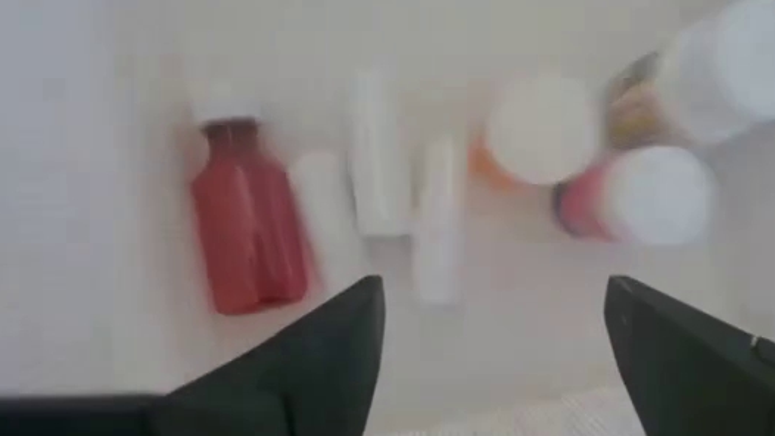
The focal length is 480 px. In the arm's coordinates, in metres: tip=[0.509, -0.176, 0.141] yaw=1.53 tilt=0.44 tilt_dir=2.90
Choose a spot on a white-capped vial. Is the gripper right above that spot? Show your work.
White-capped vial: pixel (738, 56)
Spot straight below the gripper: (438, 278)
Offset right in the picture ≈ 0.110 m
Offset up in the picture ≈ 0.090 m
Picture right, in the arm's axes = (cos(yaw), sin(yaw)) = (cos(1.53), sin(1.53)) = (0.041, 0.999)
Picture up, in the arm's axes = (-sin(yaw), cos(yaw)) = (-0.999, 0.041)
Move = offset right · picture right + offset up · picture up = 0.110 · (0.041, 0.999) + 0.090 · (-0.999, 0.041) = (-0.085, 0.114) m
Goal = tip + move = (0.509, -0.176) + (-0.085, 0.114) = (0.424, -0.062) m
Length of the move = √((-0.085)² + 0.114²) = 0.142 m
Lined up (within 0.02 m)? 0.142 ≥ 0.02, so no
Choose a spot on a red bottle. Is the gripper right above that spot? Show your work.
Red bottle: pixel (245, 233)
Spot straight below the gripper: (438, 278)
Offset right in the picture ≈ -0.093 m
Offset up in the picture ≈ 0.022 m
Picture right, in the arm's axes = (cos(yaw), sin(yaw)) = (cos(1.53), sin(1.53)) = (0.041, 0.999)
Picture up, in the arm's axes = (-sin(yaw), cos(yaw)) = (-0.999, 0.041)
Move = offset right · picture right + offset up · picture up = -0.093 · (0.041, 0.999) + 0.022 · (-0.999, 0.041) = (-0.026, -0.092) m
Goal = tip + move = (0.509, -0.176) + (-0.026, -0.092) = (0.483, -0.268) m
Length of the move = √((-0.026)² + (-0.092)²) = 0.096 m
Lined up (within 0.02 m)? 0.096 ≥ 0.02, so no
